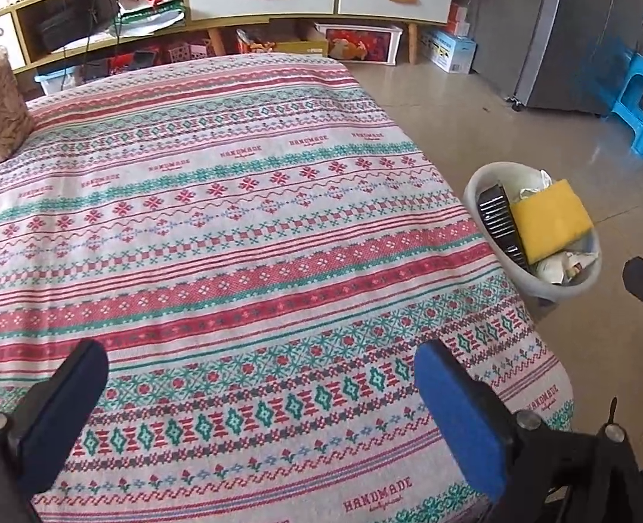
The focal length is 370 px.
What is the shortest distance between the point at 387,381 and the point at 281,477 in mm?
86

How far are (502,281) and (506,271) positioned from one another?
0.111 ft

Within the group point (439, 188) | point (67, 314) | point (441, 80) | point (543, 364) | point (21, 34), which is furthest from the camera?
point (441, 80)

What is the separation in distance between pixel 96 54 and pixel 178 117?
2.840 ft

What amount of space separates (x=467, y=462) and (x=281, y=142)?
0.33 m

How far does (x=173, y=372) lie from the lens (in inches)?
8.04

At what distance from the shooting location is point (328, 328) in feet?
0.78

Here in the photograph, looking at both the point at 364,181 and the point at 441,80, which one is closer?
the point at 364,181

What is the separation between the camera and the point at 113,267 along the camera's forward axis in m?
0.24

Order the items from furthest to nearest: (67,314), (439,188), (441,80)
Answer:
1. (441,80)
2. (439,188)
3. (67,314)

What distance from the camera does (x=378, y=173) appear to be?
341 millimetres

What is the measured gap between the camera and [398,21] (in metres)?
1.17

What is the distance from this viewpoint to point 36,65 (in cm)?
75.8

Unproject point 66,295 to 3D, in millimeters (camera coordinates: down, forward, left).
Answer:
(28, 221, 184)

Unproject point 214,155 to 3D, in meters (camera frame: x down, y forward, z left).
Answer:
(-0.102, 0.331, 0.101)

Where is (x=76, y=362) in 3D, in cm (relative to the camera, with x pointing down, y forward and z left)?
(3.0, 8.3, 6.6)

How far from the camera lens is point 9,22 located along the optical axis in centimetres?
59.6

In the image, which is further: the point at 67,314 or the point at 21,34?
the point at 21,34

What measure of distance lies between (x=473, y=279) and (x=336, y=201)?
133 mm

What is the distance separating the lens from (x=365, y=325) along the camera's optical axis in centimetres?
24.1

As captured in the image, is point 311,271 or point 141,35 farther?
point 141,35

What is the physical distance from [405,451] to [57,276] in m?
0.27

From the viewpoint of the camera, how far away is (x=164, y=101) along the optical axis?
0.38m
